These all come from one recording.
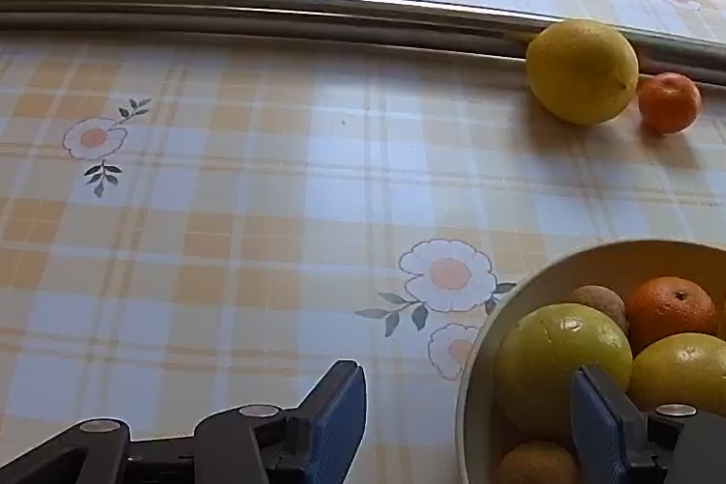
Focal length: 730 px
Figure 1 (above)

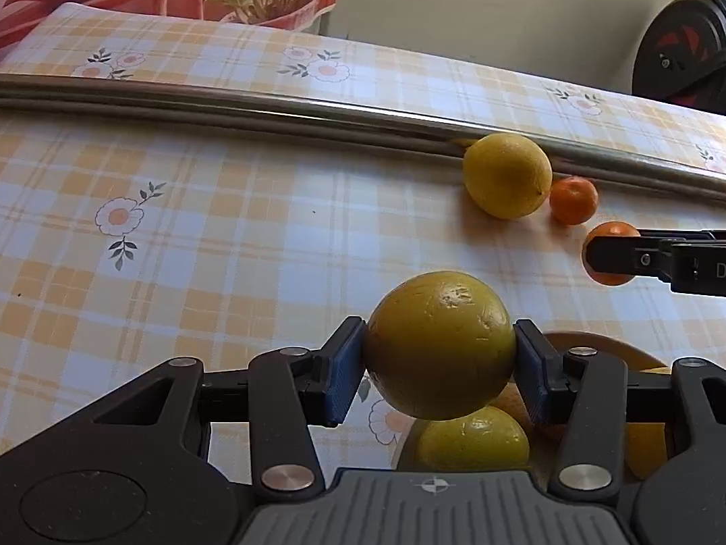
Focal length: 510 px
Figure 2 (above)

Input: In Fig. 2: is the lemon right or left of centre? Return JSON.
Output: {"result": "right"}
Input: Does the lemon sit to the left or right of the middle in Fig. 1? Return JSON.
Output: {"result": "right"}
